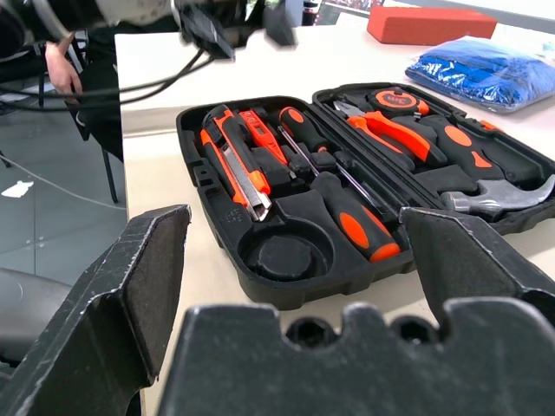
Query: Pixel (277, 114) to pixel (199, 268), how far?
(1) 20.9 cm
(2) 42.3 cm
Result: (1)
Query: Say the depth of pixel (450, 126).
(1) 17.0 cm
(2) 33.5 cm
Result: (2)
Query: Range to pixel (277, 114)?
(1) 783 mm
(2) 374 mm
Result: (2)
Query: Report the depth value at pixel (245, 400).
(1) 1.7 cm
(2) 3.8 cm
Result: (2)
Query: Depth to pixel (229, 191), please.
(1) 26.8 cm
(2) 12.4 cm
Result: (1)
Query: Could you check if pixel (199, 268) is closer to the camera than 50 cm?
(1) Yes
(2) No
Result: (1)
